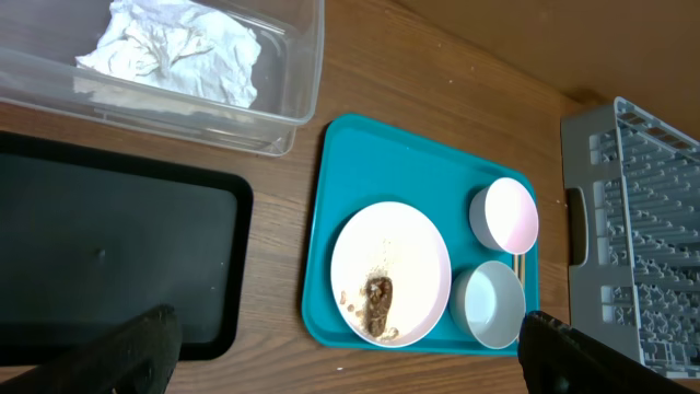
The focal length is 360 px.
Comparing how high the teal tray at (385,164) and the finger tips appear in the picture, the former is higher.
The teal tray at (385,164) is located 43 cm from the end effector's fingertips.
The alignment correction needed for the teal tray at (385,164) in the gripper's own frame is 5 cm to the right and 11 cm down.
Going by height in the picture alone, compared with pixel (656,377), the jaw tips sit higher.
